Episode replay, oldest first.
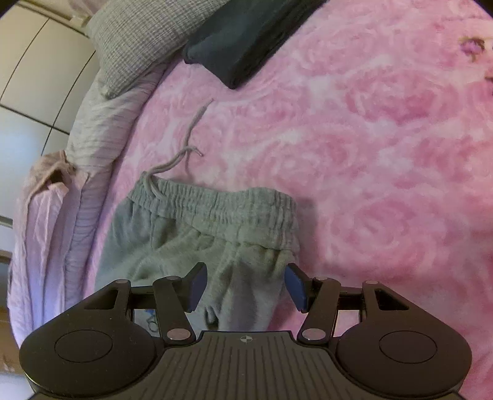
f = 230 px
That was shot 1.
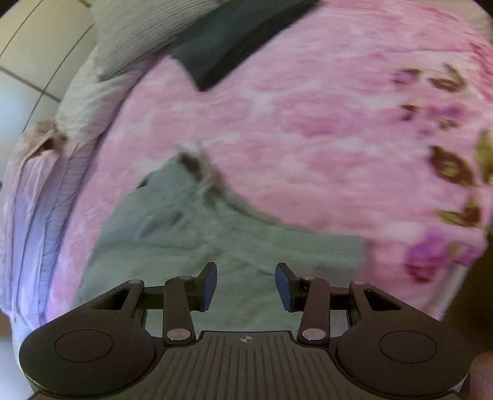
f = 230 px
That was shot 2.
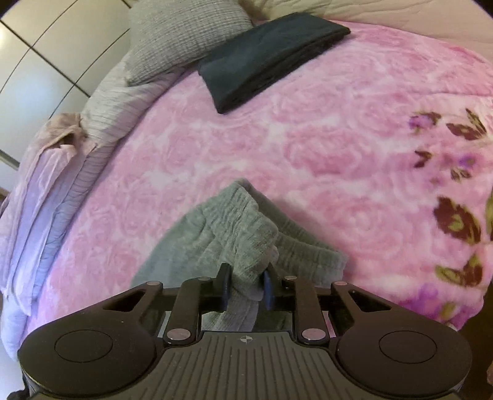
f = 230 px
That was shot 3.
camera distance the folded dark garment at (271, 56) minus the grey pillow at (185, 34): -0.101 meters.
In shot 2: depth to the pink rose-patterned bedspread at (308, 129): 0.275 meters.
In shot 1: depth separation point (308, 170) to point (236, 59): 0.079 meters.
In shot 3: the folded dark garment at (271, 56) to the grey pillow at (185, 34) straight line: 0.308 meters.
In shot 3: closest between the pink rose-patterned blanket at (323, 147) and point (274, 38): The pink rose-patterned blanket at (323, 147).
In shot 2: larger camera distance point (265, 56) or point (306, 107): Point (265, 56).
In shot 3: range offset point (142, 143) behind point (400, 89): 0.302 meters.
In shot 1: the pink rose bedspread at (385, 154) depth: 0.172 meters.
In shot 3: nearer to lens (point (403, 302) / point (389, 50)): Point (403, 302).
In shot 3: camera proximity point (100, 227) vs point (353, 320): Point (353, 320).
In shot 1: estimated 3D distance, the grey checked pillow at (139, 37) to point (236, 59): 0.319 meters.
